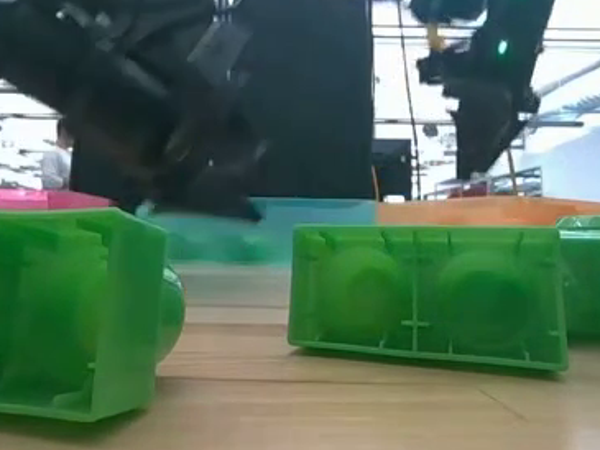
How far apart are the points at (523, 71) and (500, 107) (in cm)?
8.3
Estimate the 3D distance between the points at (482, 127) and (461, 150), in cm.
3.0
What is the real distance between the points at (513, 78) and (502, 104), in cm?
7.4
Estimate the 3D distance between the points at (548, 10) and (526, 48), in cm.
4.1
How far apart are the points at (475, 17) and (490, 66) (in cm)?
7.5
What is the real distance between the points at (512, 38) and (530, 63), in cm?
3.1
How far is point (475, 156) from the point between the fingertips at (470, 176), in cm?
5.5
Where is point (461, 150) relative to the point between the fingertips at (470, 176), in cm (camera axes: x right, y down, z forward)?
-2.8, -2.6, -4.2
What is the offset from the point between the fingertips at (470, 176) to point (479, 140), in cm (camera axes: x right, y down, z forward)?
-1.5, -3.5, -5.4
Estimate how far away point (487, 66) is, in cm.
52.8
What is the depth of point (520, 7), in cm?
50.6
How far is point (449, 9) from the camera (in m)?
0.55
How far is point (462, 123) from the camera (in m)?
0.52
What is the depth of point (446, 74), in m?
0.56
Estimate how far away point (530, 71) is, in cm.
52.2
